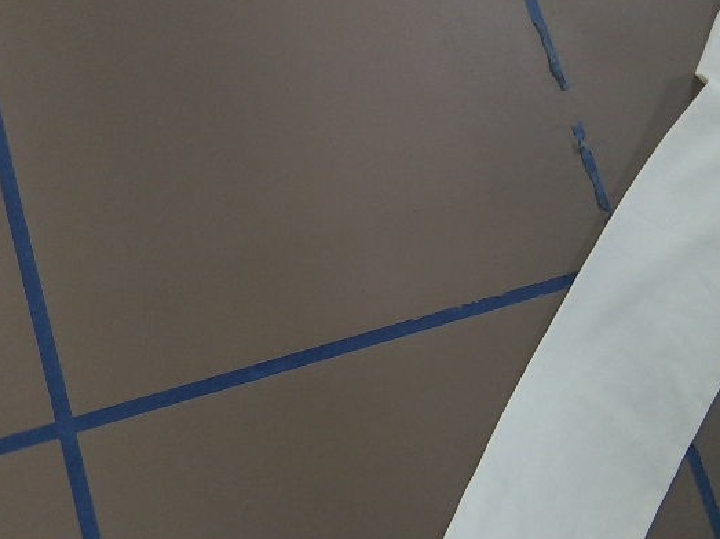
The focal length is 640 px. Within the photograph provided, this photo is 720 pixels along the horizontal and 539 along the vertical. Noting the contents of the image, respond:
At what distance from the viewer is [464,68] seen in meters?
0.492

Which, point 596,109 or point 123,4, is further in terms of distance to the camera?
point 596,109

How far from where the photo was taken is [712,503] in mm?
443

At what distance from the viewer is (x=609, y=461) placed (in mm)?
438

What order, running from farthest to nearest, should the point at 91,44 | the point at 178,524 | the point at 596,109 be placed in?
the point at 596,109
the point at 91,44
the point at 178,524

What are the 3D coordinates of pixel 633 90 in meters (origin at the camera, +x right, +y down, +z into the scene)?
(0.218, -0.143, 0.509)

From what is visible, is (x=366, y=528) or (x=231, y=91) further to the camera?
(x=231, y=91)

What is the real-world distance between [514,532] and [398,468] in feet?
0.293

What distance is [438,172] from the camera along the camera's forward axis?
0.470 meters

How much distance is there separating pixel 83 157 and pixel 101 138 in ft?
0.058

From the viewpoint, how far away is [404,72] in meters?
0.484

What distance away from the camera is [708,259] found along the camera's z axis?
18.96 inches

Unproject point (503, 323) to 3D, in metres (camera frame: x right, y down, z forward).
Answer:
(0.102, 0.039, 0.452)

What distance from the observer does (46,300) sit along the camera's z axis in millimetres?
414

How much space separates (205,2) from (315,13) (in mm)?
79

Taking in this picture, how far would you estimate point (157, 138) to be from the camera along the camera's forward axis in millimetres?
446

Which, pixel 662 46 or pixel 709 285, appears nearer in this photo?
pixel 709 285

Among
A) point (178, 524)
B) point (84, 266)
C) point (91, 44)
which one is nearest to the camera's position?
point (178, 524)

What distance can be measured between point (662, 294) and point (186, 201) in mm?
351

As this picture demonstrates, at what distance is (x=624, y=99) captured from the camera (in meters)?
0.506

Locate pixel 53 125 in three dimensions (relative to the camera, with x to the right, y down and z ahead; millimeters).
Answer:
(-205, -96, 438)

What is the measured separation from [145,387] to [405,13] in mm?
331

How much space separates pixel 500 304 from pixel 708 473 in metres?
0.194
